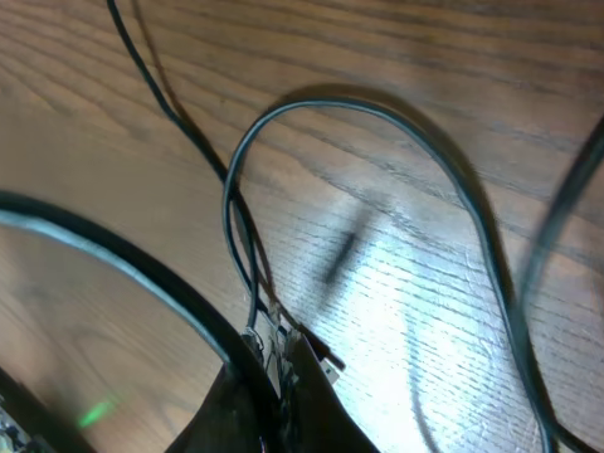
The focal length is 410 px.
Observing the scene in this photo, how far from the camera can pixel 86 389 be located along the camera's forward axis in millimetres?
396

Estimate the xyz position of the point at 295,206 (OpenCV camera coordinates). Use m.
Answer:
(-0.004, -0.010, 0.209)

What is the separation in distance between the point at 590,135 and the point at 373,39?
0.084 metres

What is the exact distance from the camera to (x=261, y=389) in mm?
75

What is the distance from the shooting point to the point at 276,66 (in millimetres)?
190

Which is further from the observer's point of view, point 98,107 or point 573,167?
point 98,107

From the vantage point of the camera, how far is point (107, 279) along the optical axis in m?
0.316

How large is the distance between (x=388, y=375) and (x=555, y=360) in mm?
73

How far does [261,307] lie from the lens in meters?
0.242

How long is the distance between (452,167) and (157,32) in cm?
17.0

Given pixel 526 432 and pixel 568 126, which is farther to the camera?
pixel 526 432

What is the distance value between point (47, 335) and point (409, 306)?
0.389m

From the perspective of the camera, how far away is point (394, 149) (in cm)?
17.6

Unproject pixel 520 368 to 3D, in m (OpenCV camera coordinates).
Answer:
(0.091, 0.059, 0.179)

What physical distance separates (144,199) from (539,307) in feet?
0.741

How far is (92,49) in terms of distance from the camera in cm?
24.7

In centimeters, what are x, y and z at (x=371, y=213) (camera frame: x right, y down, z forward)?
(3.1, -0.6, 19.0)

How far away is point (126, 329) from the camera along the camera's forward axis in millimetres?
323

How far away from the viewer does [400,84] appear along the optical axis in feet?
0.550

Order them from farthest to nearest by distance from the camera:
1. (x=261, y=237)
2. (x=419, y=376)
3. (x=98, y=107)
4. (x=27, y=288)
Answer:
(x=27, y=288) > (x=98, y=107) > (x=261, y=237) > (x=419, y=376)

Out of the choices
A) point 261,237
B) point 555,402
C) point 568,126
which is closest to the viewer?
point 568,126

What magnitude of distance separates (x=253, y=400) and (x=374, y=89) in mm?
139

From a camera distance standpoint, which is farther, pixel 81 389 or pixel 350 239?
pixel 81 389
